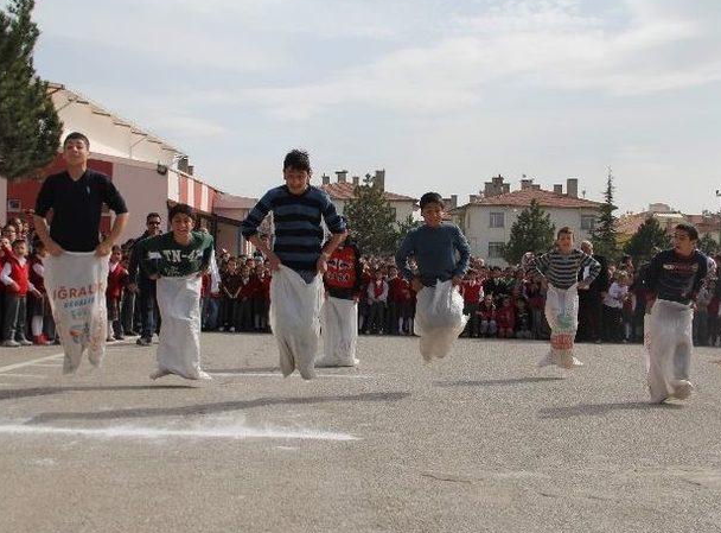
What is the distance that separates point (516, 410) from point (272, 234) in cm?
280

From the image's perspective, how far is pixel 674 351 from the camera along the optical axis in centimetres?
1043

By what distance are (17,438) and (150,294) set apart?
1012 centimetres

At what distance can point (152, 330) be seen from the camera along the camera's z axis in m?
16.5

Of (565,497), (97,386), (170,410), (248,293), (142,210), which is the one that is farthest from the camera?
(142,210)

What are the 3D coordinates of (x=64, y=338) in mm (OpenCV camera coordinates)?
(-2694, 659, 9734)

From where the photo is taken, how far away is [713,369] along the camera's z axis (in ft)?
48.3

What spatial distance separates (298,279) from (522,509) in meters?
4.62

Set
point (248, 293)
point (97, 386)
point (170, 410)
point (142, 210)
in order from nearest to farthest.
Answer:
point (170, 410) → point (97, 386) → point (248, 293) → point (142, 210)

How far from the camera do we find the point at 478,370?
12.9m

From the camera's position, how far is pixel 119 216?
9773 mm

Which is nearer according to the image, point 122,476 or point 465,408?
point 122,476

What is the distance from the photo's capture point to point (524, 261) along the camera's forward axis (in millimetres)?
15563

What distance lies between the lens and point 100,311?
9.78 m

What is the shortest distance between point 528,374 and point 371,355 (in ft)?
10.9

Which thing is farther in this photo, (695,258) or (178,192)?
(178,192)

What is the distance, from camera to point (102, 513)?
16.3ft

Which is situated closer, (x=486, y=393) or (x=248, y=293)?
(x=486, y=393)

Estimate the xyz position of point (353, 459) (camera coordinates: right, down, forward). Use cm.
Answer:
(-4, 116, 640)

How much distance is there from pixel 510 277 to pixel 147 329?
1247 centimetres

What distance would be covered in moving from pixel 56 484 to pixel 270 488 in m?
1.11

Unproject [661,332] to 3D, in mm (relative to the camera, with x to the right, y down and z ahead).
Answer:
(2965, 655, 10565)

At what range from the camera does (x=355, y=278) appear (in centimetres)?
1392
